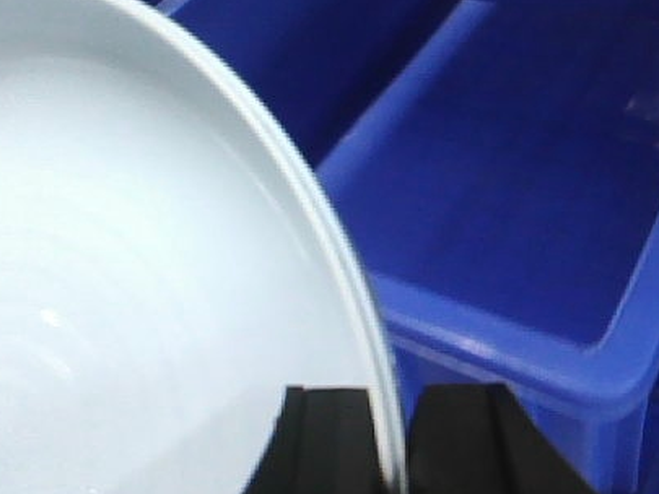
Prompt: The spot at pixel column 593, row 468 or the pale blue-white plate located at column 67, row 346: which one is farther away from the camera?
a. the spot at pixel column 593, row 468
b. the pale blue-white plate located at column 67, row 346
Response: a.

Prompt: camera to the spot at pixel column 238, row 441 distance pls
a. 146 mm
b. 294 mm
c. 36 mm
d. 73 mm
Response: a.

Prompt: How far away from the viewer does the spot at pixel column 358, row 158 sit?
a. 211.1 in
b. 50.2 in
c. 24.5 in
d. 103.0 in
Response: c.

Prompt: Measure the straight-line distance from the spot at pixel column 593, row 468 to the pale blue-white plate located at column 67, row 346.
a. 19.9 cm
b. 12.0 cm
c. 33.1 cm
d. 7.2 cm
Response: a.

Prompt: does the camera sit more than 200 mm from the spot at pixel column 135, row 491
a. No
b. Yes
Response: a.

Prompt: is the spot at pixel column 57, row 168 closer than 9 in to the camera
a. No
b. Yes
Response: b.

